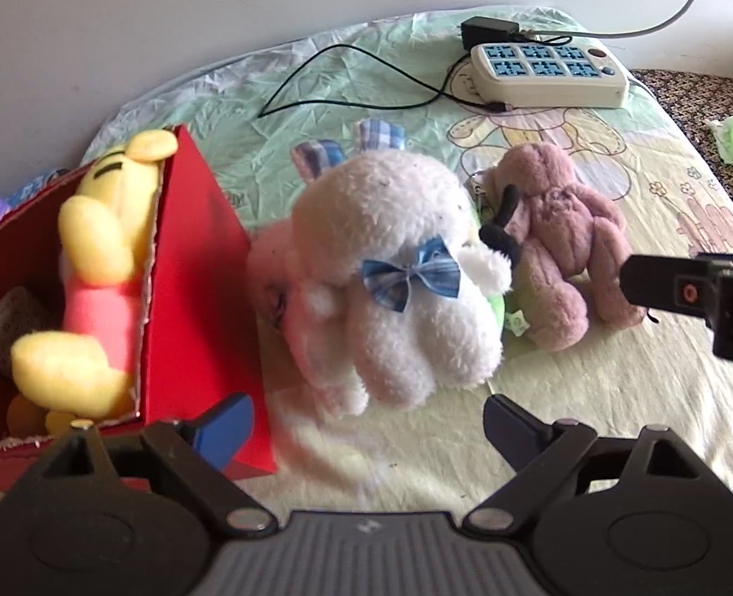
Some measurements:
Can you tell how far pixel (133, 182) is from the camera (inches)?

6.9in.

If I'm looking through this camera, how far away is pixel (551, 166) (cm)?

24.8cm.

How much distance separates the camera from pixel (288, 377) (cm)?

26.3cm.

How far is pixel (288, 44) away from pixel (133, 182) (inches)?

16.9in.

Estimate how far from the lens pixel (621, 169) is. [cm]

30.2cm.

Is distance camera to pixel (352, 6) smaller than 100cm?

Yep.

